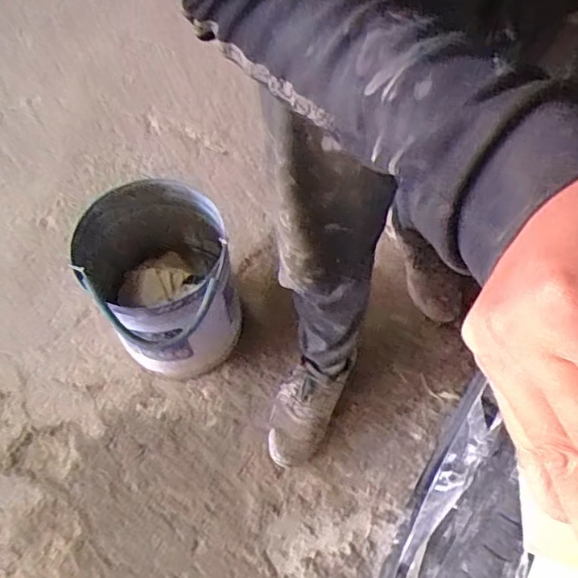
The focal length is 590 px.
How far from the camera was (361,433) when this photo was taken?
121.2 cm

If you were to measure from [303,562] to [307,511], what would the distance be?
91mm

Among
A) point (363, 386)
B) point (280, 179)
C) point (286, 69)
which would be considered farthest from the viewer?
point (363, 386)

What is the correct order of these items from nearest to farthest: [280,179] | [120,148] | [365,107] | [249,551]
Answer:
[365,107]
[280,179]
[249,551]
[120,148]

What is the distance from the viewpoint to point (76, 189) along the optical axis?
5.134 ft

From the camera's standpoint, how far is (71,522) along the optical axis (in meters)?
1.154

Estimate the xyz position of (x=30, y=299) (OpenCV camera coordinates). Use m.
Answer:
(-0.614, 0.024, 1.404)

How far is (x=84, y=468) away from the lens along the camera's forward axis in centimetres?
120.9

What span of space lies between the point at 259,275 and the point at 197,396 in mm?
328

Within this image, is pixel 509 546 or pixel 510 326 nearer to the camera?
pixel 510 326

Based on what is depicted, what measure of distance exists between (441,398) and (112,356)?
0.726 metres

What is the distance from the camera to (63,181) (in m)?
1.575

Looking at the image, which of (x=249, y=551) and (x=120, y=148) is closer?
(x=249, y=551)

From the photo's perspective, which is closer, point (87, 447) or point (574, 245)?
point (574, 245)

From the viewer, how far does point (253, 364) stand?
51.91 inches

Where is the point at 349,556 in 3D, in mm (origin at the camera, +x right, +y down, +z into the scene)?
(114, 500, 1107)

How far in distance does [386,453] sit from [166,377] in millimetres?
493

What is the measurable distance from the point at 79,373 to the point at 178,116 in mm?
820

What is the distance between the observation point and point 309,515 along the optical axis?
3.769 ft

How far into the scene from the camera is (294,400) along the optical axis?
1171mm

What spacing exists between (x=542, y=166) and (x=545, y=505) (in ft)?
0.423

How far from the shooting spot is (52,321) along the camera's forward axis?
136.9cm

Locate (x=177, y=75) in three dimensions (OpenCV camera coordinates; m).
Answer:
(-0.342, -0.655, 1.815)
